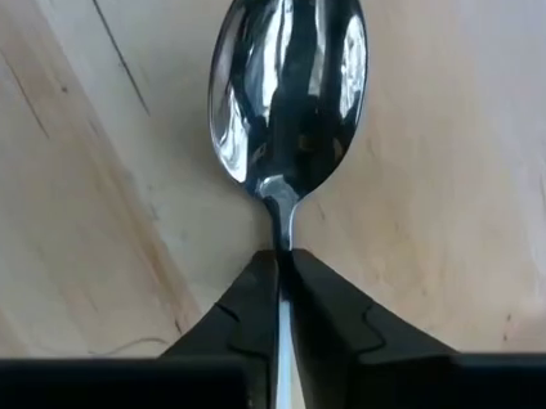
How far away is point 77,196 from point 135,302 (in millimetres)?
26

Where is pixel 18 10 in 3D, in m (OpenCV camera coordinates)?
(-0.045, -0.035, 0.072)

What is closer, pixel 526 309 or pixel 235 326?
pixel 235 326

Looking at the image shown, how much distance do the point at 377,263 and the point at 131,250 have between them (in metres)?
0.055

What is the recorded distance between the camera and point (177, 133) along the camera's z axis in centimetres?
8.2

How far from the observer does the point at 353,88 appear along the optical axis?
83 mm

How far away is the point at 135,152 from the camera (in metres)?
0.082

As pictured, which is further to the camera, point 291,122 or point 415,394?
point 291,122

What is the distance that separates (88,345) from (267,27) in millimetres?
75

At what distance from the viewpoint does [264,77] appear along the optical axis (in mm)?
81

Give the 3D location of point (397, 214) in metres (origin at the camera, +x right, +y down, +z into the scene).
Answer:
(0.028, 0.002, 0.097)

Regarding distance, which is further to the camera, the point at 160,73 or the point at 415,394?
the point at 160,73

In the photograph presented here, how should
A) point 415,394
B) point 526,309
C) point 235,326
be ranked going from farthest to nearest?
point 526,309, point 235,326, point 415,394

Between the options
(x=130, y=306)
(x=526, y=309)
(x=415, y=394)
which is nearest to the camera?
(x=415, y=394)

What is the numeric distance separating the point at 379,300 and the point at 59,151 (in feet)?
0.254

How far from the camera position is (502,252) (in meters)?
0.105

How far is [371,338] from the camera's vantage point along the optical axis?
0.063m

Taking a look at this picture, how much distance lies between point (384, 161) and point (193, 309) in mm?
53

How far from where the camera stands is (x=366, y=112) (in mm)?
89

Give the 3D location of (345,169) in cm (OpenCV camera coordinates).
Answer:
(1.6, -0.8, 9.2)

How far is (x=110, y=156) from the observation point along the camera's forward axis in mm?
81

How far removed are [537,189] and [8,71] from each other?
11.7 cm

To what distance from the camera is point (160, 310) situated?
9.0 cm
